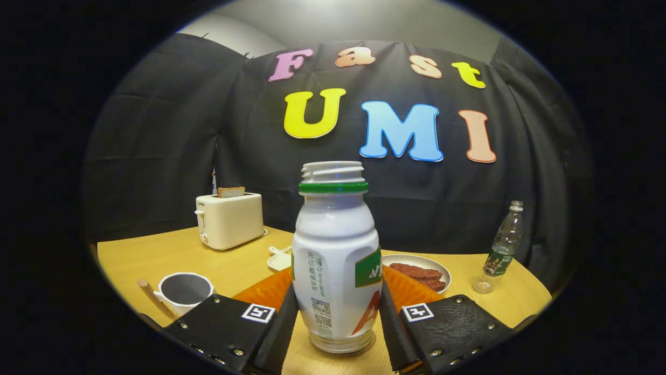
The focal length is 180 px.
Which lies at a shorter distance from the camera: the small white dish at (279, 259) or the white juice bottle at (336, 254)?
=> Closer: the white juice bottle
Along the viewing direction, how far away is the white plate at (446, 274)?
=> Its depth is about 29.1 cm.
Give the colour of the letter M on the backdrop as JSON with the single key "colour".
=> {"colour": "blue"}
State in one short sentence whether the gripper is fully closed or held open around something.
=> The gripper is held open around a white bottle.
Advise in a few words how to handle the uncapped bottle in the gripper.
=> Keep it upright to avoid spills.
